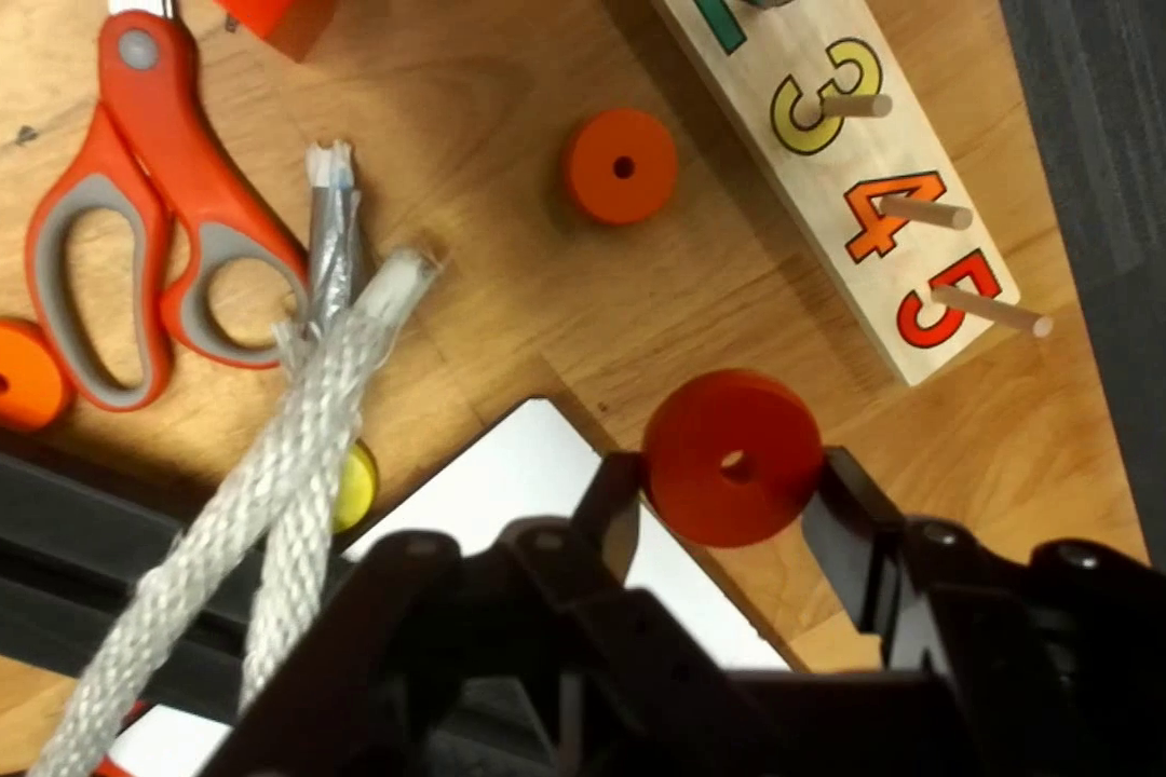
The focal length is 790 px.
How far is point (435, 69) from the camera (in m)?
0.247
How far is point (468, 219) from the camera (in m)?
0.262
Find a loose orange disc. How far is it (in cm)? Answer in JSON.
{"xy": [622, 167], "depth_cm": 26.2}
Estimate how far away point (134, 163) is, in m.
0.230
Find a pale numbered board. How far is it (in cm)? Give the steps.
Position in the image: (815, 185)
Edge pixels: (778, 197), (920, 105)
Size in pixels = sqrt((920 - 778)^2 + (197 - 105)^2) = 169 px
True size ≈ 5.7 cm
Depth = focal length * true size / size in pixels = 790 * 5.7 / 169 = 26.6 cm
